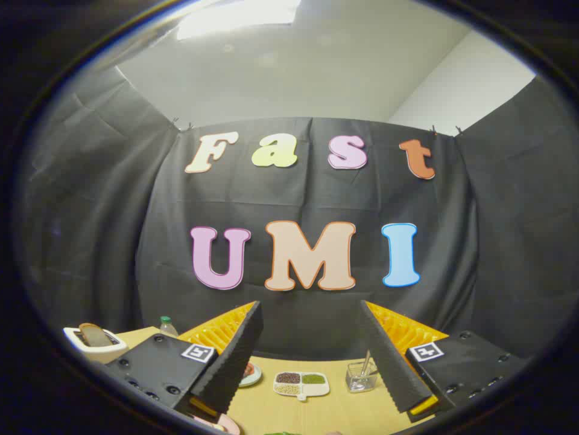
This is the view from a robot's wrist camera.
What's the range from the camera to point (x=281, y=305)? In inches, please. It's 27 inches away.
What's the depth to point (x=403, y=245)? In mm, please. I'd estimate 671 millimetres.
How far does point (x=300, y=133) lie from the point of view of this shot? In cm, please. I'd estimate 94 centimetres.
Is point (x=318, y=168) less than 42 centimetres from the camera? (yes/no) no
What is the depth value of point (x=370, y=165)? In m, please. Point (x=370, y=165) sits about 0.82 metres away.
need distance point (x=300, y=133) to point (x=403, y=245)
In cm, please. Roughly 79 centimetres in a straight line.
